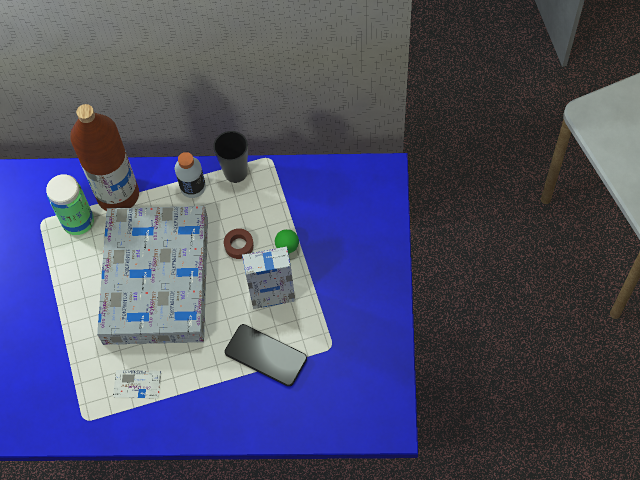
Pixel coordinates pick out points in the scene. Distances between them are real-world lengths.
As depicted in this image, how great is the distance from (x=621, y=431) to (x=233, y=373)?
1236mm

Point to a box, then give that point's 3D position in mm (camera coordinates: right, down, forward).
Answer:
[269, 277], at (-92, 68, 2143)

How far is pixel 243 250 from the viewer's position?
7.526 feet

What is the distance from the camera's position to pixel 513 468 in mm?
2953

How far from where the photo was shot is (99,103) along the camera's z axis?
2.686 meters

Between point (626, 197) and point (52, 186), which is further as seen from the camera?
point (626, 197)

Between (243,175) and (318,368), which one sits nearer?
(318,368)

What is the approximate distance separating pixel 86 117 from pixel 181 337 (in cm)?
44.5

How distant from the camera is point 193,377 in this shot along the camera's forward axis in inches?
86.72

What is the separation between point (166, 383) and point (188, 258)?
0.792 feet

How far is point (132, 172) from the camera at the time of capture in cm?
231.1

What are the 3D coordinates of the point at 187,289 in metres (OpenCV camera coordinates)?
(-0.251, 0.094, 2.223)

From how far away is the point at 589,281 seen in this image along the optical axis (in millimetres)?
3170

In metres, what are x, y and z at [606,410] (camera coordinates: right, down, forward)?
(0.734, 0.437, 3.011)

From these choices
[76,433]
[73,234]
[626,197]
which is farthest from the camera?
[626,197]

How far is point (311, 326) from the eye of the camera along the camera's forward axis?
2240 millimetres

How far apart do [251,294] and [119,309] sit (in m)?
0.251

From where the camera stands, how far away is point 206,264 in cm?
230.2
